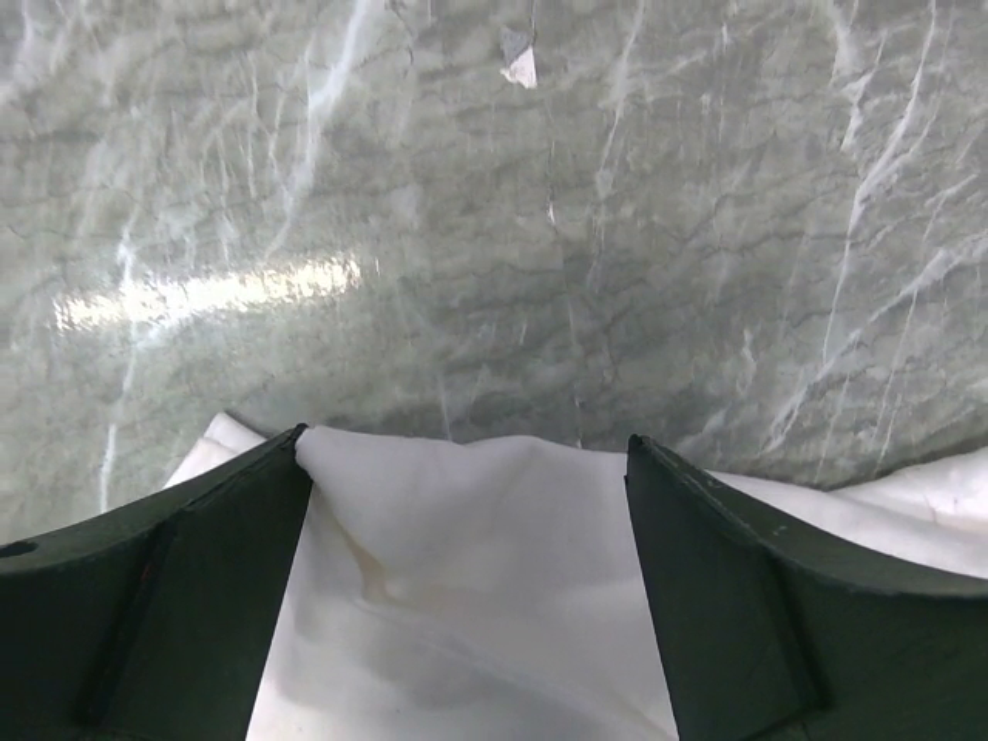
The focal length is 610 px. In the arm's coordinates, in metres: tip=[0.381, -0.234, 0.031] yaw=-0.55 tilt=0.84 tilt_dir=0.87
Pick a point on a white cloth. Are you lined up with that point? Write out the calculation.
White cloth: pixel (465, 595)
Going straight down, the gripper lands at: (461, 437)
Gap right in the picture ~ 0.001 m
Gap up in the picture ~ -0.042 m
Picture right, in the arm's axes = (cos(yaw), sin(yaw)) = (cos(-0.55), sin(-0.55)) = (0.853, -0.523)
Picture up, in the arm's axes = (-sin(yaw), cos(yaw)) = (0.523, 0.853)
Move = gap right * picture right + gap up * picture up = 0.001 * (0.853, -0.523) + (-0.042) * (0.523, 0.853) = (-0.021, -0.036) m
Goal = tip + move = (0.381, -0.234) + (-0.021, -0.036) = (0.360, -0.270) m
Distance to move = sqrt((-0.021)**2 + (-0.036)**2) = 0.042 m
Lined up (within 0.02 m)? 0.042 >= 0.02, so no
